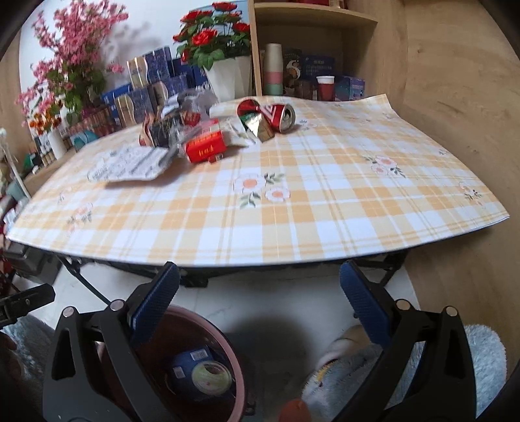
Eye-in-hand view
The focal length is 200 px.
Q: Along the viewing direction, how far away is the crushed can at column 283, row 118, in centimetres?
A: around 32.0 cm
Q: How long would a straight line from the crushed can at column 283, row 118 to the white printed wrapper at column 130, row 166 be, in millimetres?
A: around 263 mm
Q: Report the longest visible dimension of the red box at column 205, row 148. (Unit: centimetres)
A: around 5.8 cm
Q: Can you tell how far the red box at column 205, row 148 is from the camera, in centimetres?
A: around 26.8 cm
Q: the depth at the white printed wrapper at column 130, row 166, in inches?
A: around 10.1 in
